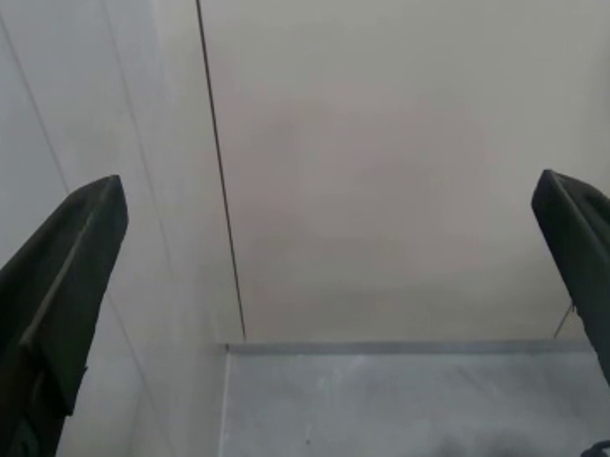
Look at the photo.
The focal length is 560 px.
**Question:** dist the spot at column 361, row 12 to the spot at column 119, row 452? Give it in millimetres. Digits only.
**Answer:** 344

**Question:** How far apart are the spot at column 72, row 16 and the spot at column 498, row 152 in real space, point to point? Give it in millimetres. Digits only.
**Answer:** 382

**Question:** I need the depth offset of the spot at column 413, row 85 relative to the spot at column 119, row 452, please. Give it in millimetres. Digits only.
**Answer:** 130

**Question:** I need to know which is nearer the camera, the spot at column 510, row 376 or the spot at column 498, row 152.
**Answer:** spot at column 498, row 152

